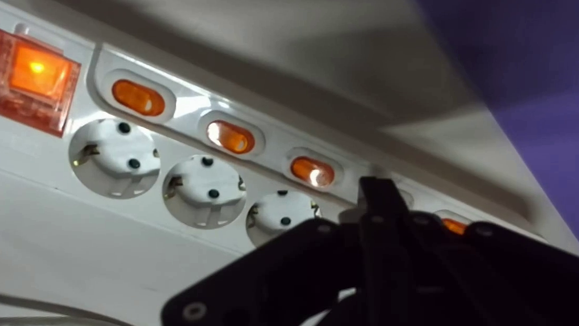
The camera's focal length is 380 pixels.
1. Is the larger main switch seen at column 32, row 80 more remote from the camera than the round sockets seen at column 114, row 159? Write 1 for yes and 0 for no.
0
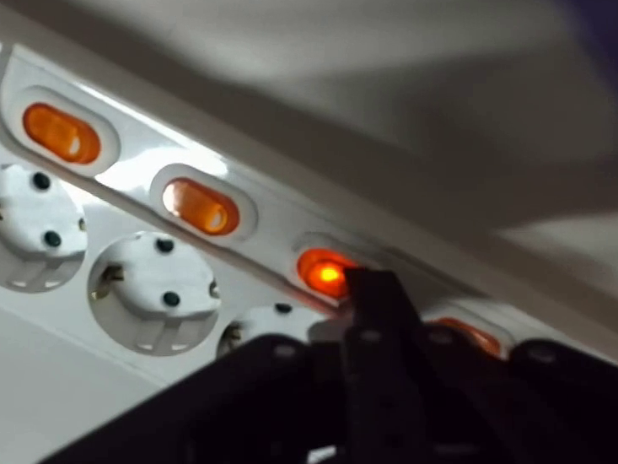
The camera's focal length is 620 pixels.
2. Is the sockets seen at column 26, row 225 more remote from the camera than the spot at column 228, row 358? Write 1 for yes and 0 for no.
1
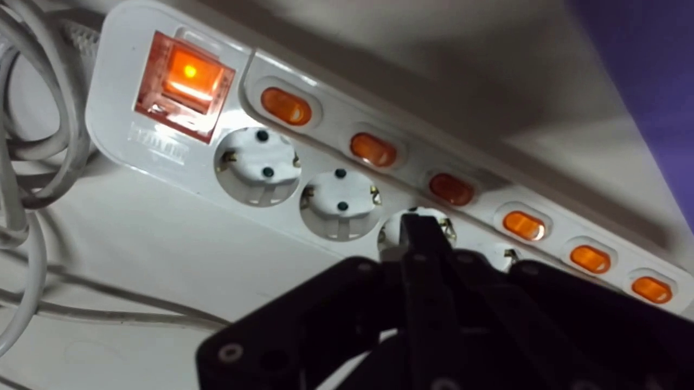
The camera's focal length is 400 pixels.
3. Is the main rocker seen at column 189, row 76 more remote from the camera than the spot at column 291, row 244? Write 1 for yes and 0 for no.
0
